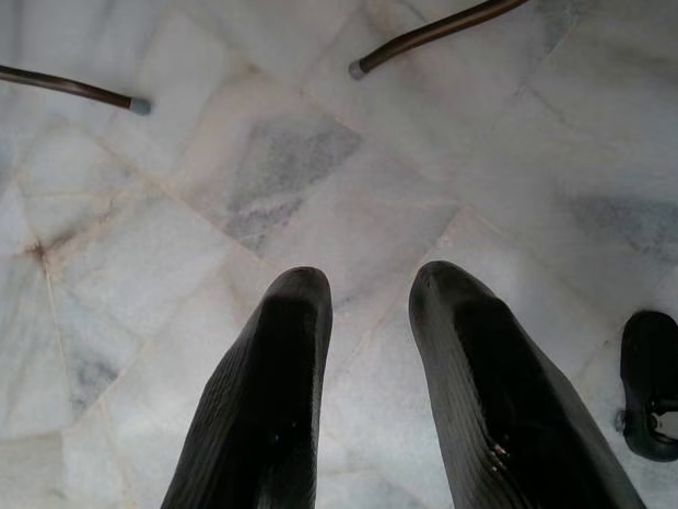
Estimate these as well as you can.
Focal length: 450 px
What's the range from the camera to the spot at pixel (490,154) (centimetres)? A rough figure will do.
Estimated at 65 centimetres.
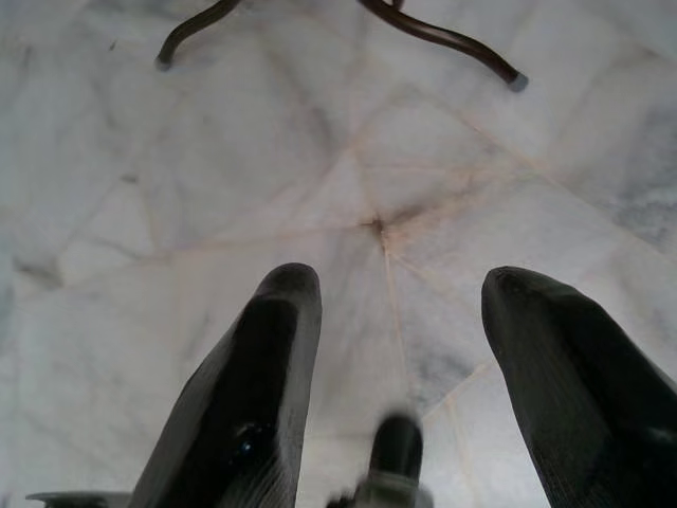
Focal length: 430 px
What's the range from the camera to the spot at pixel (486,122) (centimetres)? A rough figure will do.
Estimated at 69 centimetres.
